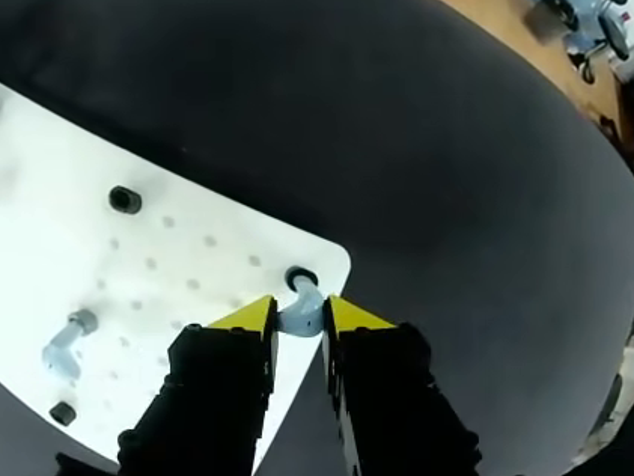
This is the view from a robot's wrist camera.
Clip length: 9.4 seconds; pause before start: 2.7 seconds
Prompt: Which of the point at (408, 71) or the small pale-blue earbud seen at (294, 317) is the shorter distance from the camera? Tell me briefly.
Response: The small pale-blue earbud seen at (294, 317).

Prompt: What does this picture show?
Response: A black and yellow gripper is holding a small pale blue piece at the corner of a white board with black fittings, on a dark rounded table.

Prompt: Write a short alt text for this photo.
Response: A gripper with yellow-tipped fingers holds a pale blue piece over a white board.

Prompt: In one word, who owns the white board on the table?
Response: Unknown

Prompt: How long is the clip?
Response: The clip is 9.4 seconds long.

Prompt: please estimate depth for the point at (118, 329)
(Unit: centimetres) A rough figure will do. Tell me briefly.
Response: The point at (118, 329) sits about 12 cm away.

